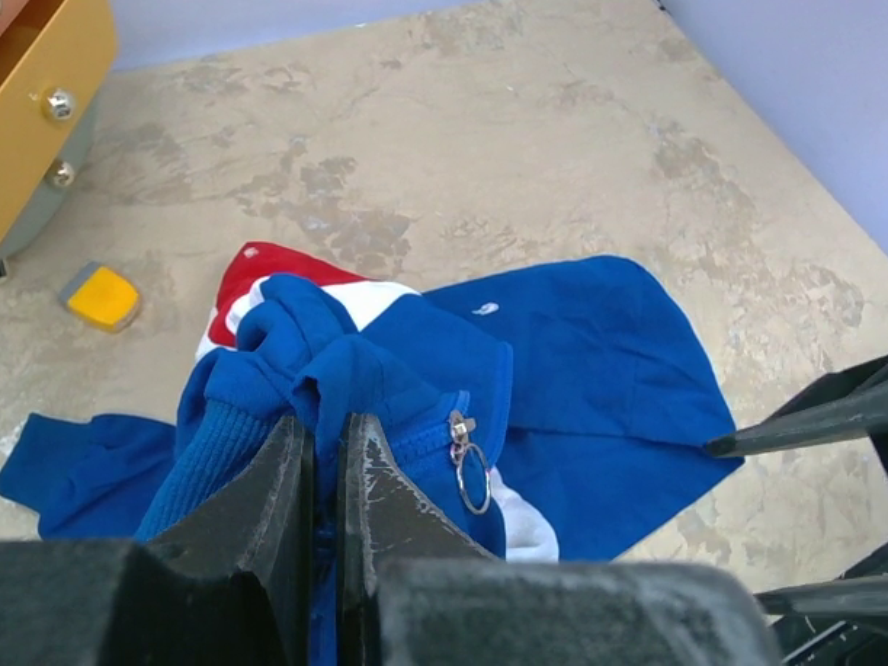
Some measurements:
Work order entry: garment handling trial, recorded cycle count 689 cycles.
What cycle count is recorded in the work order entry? The recorded cycle count is 689 cycles.
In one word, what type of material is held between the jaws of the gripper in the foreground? Fabric
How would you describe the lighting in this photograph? The scene is brightly and fairly evenly lit.
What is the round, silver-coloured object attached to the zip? It is a metal ring that serves as a zip pull.
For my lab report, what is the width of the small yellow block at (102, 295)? 2.3 inches or so.
